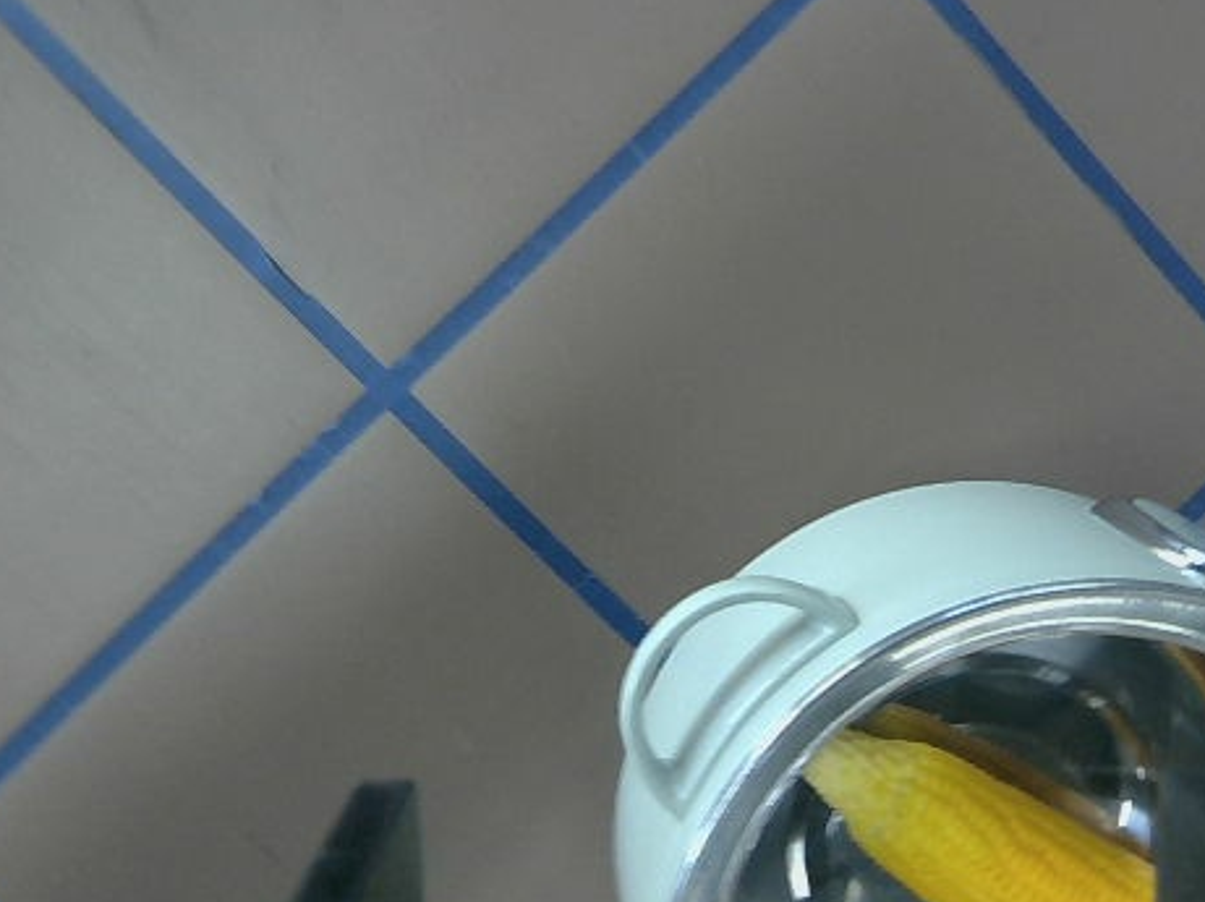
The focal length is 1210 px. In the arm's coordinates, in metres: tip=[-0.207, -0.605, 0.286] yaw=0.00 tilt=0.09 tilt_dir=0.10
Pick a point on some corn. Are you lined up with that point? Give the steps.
Corn: pixel (1018, 874)
Spot straight below the gripper: (647, 457)
Error right in the picture ~ 0.104 m
Error up in the picture ~ -0.114 m
Picture right, in the arm's axes = (cos(yaw), sin(yaw)) = (cos(0.00), sin(0.00)) = (1.000, 0.000)
Picture up, in the arm's axes = (-sin(yaw), cos(yaw)) = (0.000, 1.000)
Move = error right * picture right + error up * picture up = 0.104 * (1.000, 0.000) + (-0.114) * (0.000, 1.000) = (0.104, -0.114) m
Goal = tip + move = (-0.207, -0.605) + (0.104, -0.114) = (-0.103, -0.719) m
Length of the move = sqrt(0.104**2 + (-0.114)**2) = 0.154 m
Lined up (within 0.02 m)? 0.154 >= 0.02, so no
